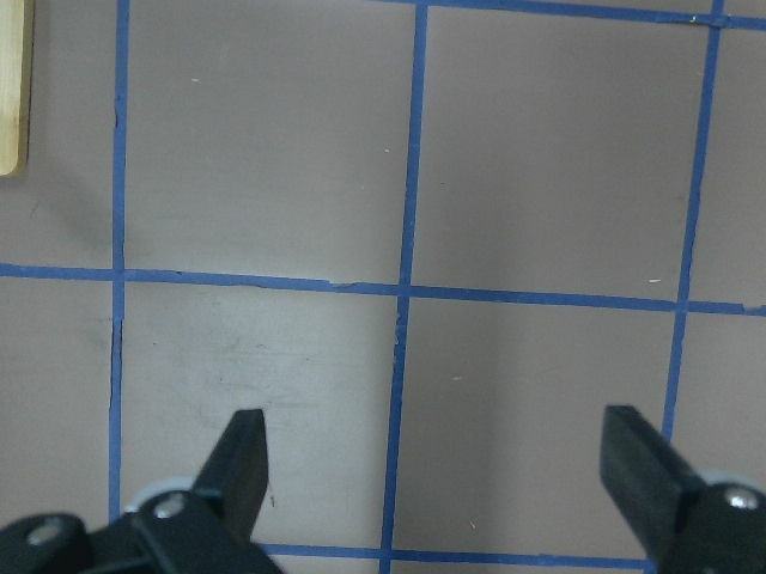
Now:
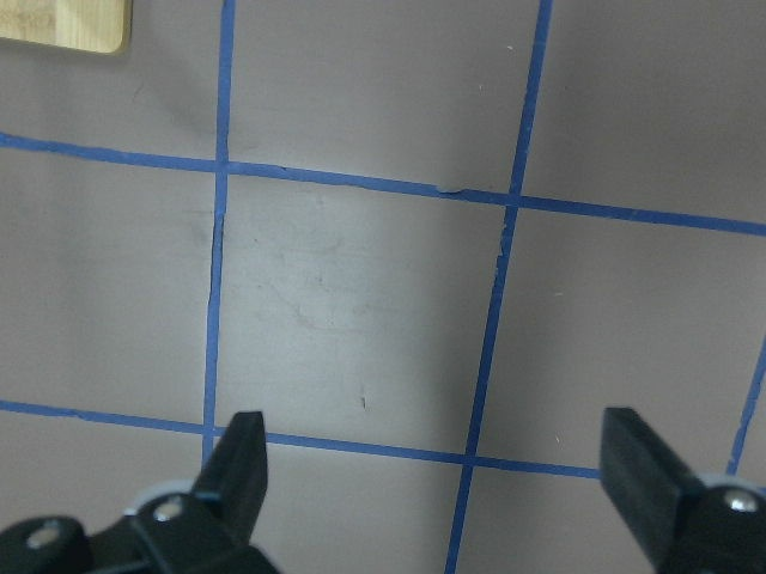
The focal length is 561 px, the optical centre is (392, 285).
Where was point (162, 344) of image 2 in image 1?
[63, 455]
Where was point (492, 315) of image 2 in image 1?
[394, 403]
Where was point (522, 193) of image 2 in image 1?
[412, 283]
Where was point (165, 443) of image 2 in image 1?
hidden
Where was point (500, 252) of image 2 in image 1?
[397, 341]
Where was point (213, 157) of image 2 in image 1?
[110, 266]
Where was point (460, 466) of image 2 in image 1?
[376, 561]
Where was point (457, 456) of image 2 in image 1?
[372, 550]
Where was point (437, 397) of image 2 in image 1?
[347, 491]
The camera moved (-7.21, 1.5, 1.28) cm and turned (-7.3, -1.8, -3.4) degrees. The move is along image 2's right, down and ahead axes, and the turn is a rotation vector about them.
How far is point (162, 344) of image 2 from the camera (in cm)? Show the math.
Match in image 1: (63, 455)
Lens distortion: small
With the camera's turn undone = (63, 455) rotated by (7.3, 1.8, 3.4) degrees = (88, 359)
Shift in x = 88 - 162 = -74 px
Pixels from centre = 88 - 392 = -304 px
Depth = (focal length * move right - pixels from centre * move ahead) / shift = (561 * (-7.21) - (-304) * 1.28) / (-74) = (-4044.81 - (-389.12)) / (-74) = -3655.69 / (-74) = 49.4 cm
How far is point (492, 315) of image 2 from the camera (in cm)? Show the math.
Match in image 1: (394, 403)
Lens distortion: small
With the camera's turn undone = (394, 403) rotated by (7.3, 1.8, 3.4) degrees = (407, 330)
Shift in x = 407 - 492 = -85 px
Pixels from centre = 407 - 392 = 15 px
Depth = (focal length * move right - pixels from centre * move ahead) / shift = (561 * (-7.21) - 15 * 1.28) / (-85) = (-4044.81 - 19.2) / (-85) = -4064.01 / (-85) = 47.8 cm
